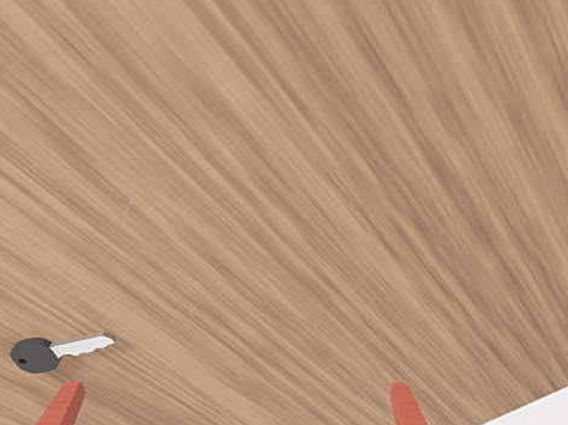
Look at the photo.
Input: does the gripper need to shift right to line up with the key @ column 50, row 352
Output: no
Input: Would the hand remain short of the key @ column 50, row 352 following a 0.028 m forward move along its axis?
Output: yes
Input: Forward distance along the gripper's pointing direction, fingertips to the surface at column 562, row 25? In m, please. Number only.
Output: 0.087
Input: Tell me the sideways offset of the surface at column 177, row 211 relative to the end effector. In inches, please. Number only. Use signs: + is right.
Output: -1.1
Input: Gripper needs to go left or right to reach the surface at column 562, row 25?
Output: right
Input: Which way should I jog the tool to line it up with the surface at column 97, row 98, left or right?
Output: left
